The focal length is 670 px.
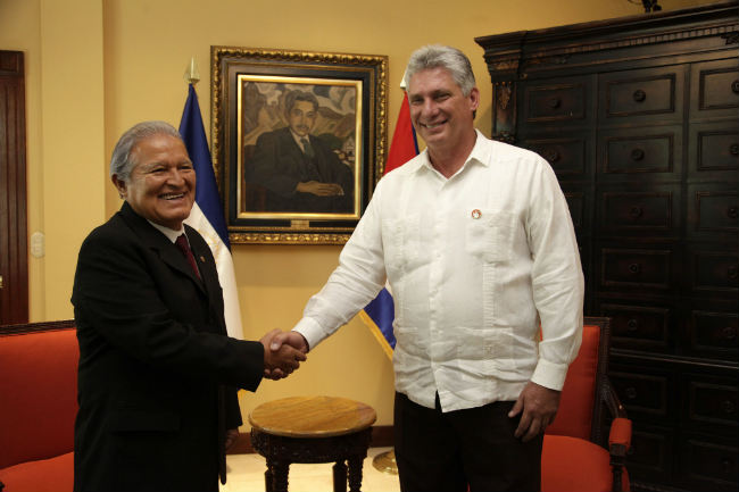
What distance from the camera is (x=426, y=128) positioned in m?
2.11

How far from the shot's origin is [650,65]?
367cm

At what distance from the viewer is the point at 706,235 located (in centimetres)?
354

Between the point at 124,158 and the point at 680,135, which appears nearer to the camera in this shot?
the point at 124,158

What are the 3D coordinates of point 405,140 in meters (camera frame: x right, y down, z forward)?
(0.22, -0.64, 4.05)

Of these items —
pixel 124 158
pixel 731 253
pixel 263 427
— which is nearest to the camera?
pixel 124 158

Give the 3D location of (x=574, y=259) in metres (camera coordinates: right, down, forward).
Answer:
(0.60, 0.04, 1.96)

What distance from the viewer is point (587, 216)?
3.84m

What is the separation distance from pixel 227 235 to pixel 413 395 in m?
2.22

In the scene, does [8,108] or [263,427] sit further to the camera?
[8,108]

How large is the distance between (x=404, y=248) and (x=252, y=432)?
1.10 meters

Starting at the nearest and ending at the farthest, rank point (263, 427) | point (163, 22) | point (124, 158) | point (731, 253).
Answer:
point (124, 158) → point (263, 427) → point (731, 253) → point (163, 22)

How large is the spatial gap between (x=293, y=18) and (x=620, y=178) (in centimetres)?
225

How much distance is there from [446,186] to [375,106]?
95.7 inches

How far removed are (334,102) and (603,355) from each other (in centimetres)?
235

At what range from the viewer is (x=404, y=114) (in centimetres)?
405

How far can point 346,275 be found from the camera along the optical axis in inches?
94.0

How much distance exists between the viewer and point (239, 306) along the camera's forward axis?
4078 millimetres

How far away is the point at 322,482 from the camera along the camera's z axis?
388 cm

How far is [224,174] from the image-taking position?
4.26 m

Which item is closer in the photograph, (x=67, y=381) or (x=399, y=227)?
(x=399, y=227)

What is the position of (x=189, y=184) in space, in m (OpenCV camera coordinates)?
(-0.52, -0.18, 1.95)

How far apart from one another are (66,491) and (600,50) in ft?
11.1
